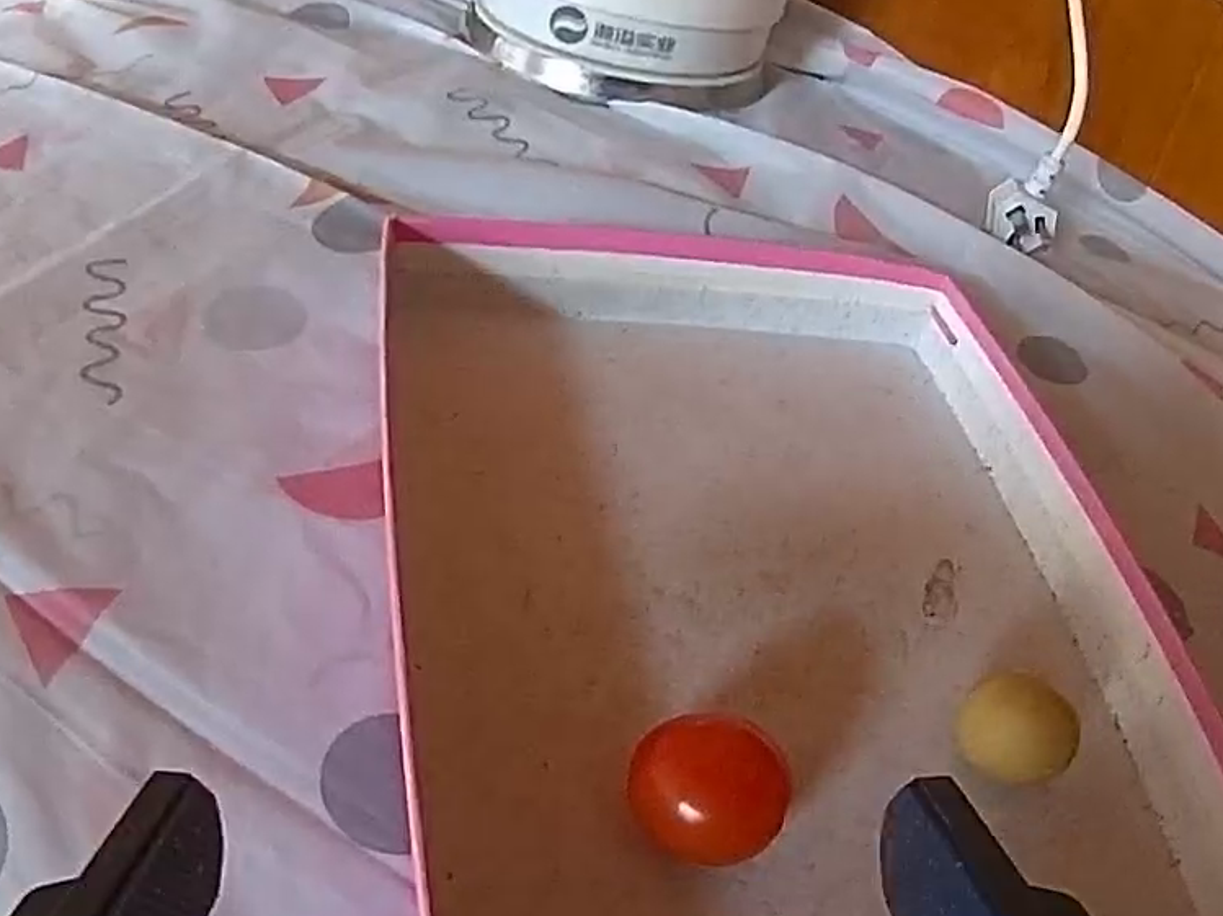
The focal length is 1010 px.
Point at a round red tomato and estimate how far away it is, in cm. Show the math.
Position in the image: (706, 776)
Endpoints: (627, 789), (791, 789)
Span in the image = 791 - 627 = 164 px
True span: about 3.0 cm
Distance = focal length * true span / span in the image = 1010 * 3.0 / 164 = 18.5 cm
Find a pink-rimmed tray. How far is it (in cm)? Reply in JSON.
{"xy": [680, 474], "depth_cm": 25.7}
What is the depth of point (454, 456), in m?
0.245
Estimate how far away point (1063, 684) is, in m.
0.233
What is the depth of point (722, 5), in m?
0.391
